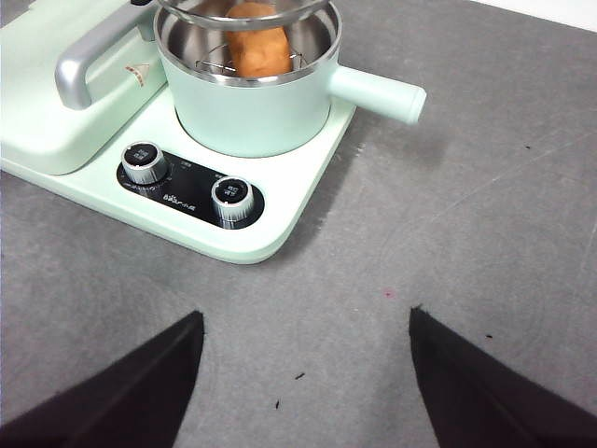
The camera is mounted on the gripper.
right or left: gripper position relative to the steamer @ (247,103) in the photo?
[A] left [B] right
[B] right
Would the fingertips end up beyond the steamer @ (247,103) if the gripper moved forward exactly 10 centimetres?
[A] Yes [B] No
[B] No
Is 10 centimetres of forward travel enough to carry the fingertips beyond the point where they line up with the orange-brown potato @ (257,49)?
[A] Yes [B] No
[B] No
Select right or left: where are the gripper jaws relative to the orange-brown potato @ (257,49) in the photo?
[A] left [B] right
[B] right
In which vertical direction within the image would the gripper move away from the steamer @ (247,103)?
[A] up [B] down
[B] down
